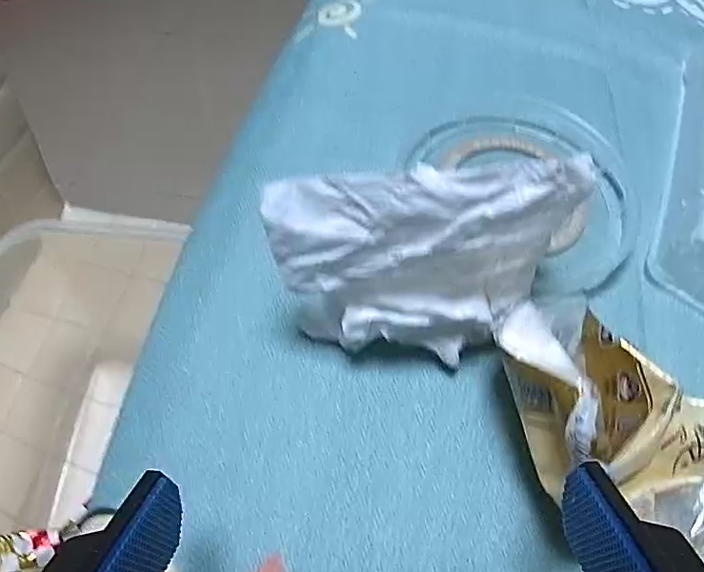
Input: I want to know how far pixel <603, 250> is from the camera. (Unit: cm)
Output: 19.5 centimetres.
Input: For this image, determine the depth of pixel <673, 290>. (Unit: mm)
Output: 186 millimetres.
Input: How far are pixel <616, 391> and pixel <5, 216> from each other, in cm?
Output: 55.2 centimetres.
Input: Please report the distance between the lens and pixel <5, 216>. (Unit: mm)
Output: 496 millimetres.
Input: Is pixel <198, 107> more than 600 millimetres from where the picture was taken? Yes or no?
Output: Yes.
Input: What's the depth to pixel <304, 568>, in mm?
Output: 139 millimetres.
